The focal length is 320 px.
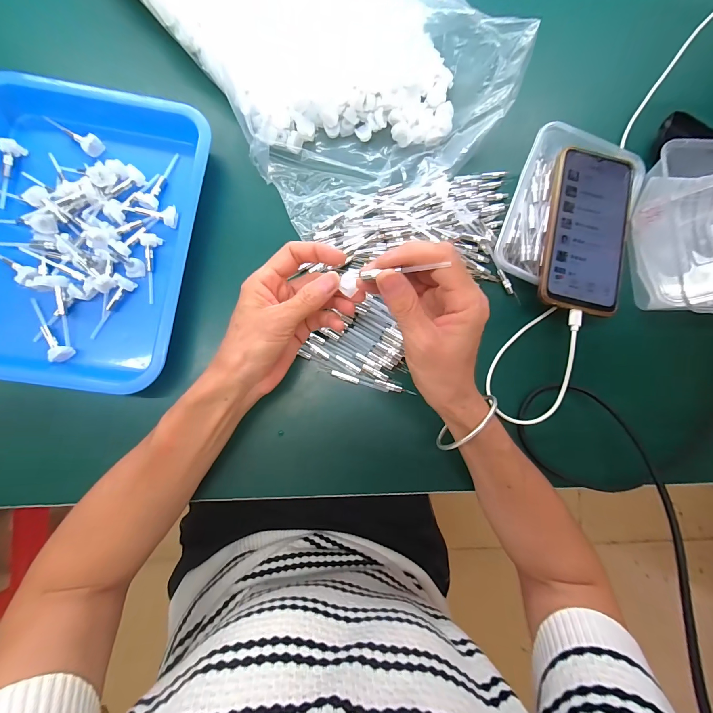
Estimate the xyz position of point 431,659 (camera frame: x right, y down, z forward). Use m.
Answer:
(0.056, 0.227, 0.241)

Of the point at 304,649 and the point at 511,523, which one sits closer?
the point at 304,649

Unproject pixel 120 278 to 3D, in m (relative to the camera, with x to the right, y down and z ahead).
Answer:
(-0.225, -0.074, 0.306)

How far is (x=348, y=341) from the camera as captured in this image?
0.326 metres

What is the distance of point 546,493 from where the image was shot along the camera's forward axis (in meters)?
0.275

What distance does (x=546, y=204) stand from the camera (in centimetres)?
33.2

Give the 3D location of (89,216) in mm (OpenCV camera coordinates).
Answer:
(-254, -134, 306)

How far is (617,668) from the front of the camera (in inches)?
8.48

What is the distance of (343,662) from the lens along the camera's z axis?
0.226 metres

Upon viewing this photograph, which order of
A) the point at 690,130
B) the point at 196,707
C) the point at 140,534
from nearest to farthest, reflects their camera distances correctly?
the point at 196,707, the point at 140,534, the point at 690,130

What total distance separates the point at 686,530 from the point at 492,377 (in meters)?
1.494

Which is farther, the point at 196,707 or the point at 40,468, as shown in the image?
the point at 40,468

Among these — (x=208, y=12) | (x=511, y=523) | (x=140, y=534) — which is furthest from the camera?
(x=208, y=12)

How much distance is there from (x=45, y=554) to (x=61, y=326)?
0.634 ft

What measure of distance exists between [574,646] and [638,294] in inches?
13.64

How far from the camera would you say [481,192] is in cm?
35.1

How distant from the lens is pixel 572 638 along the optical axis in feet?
0.783

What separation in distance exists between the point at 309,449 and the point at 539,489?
0.207 meters

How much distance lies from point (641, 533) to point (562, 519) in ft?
4.081

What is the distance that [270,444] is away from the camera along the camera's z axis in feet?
1.024

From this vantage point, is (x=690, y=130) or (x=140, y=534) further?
(x=690, y=130)

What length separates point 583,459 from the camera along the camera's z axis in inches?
13.28

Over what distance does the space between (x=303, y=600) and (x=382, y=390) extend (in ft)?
0.635
